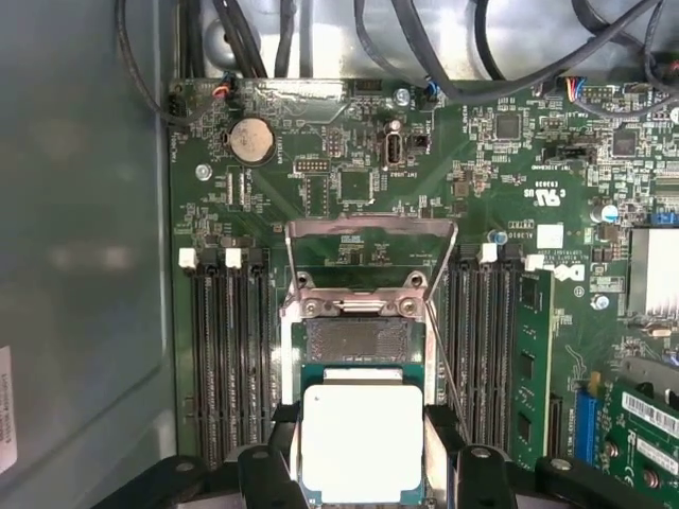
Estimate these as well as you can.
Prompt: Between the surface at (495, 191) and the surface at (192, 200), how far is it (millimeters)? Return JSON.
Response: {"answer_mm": 148}

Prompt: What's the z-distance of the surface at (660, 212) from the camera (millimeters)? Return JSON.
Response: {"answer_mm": 207}

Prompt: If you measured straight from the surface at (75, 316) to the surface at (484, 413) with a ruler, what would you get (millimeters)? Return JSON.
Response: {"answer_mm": 186}

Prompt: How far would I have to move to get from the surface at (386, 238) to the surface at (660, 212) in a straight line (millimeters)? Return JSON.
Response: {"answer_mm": 138}

